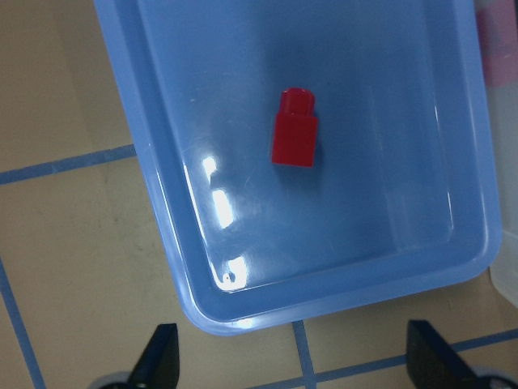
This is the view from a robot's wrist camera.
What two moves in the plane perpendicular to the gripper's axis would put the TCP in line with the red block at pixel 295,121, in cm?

It's 1.2 cm right and 9.8 cm up.

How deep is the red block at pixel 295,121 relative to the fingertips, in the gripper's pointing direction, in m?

It's 0.126 m.

